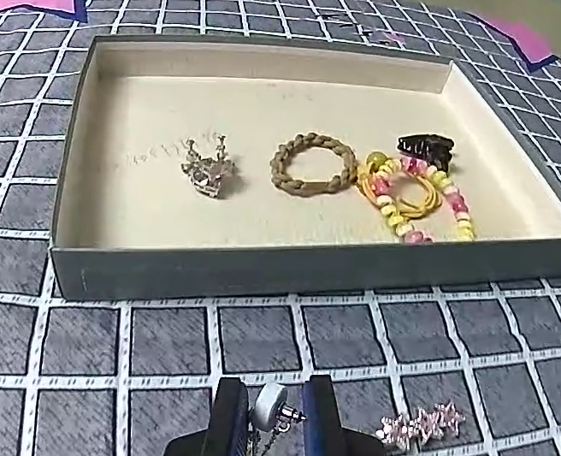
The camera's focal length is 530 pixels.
The point at (97,104) has a depth from the camera of 33.6 cm.
Comparing the point at (557,154) with the point at (47,394), the nearer to the camera is the point at (47,394).
The depth of the point at (351,316) is 25.1 cm.
As for the point at (282,139) and the point at (523,99), the farther away is the point at (523,99).
The point at (412,189) has a depth from the camera of 32.1 cm.
